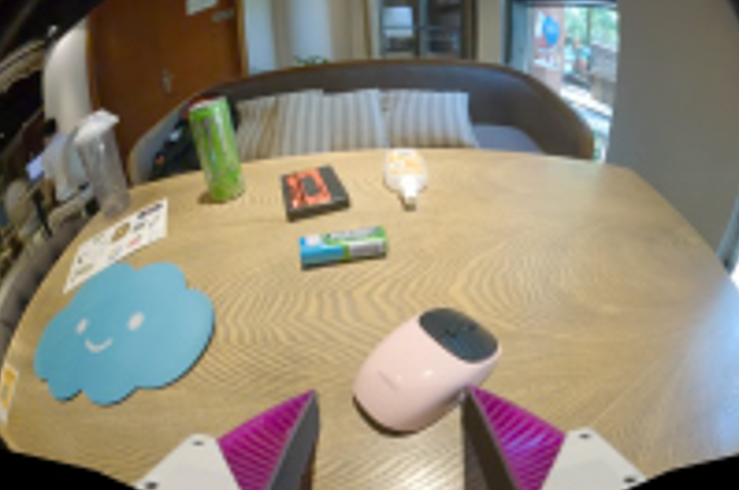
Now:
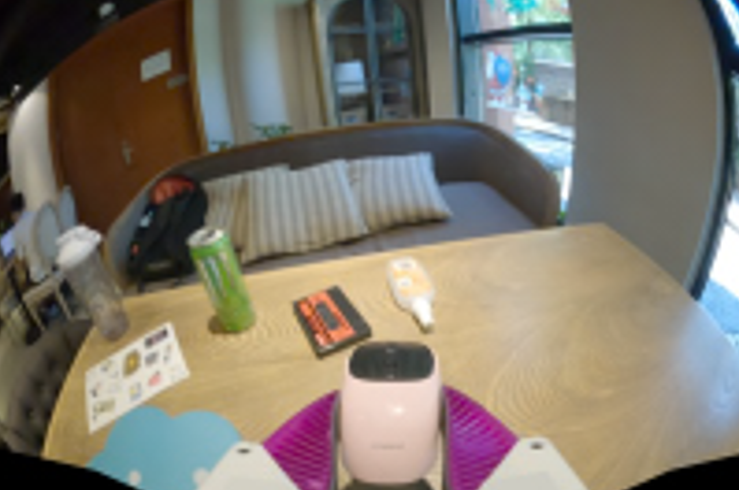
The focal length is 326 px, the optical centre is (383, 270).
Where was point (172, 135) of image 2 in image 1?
[215, 65]
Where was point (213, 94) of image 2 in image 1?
[259, 29]
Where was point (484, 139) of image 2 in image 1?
[523, 86]
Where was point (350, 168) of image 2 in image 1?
[384, 98]
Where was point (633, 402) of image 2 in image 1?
[642, 330]
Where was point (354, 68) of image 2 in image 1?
[403, 13]
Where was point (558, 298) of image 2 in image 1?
[567, 209]
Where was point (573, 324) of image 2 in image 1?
[579, 234]
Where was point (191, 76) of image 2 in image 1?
[237, 11]
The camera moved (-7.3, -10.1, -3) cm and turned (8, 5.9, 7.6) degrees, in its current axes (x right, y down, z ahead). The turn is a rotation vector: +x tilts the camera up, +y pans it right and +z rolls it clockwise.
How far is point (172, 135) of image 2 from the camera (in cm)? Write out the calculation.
Match in image 1: (215, 65)
Lens distortion: too large to triangulate
Depth by eye ≈ 226.2 cm
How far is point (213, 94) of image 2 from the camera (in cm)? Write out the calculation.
Match in image 1: (259, 29)
Lens distortion: too large to triangulate
Depth by eye ≈ 219.0 cm
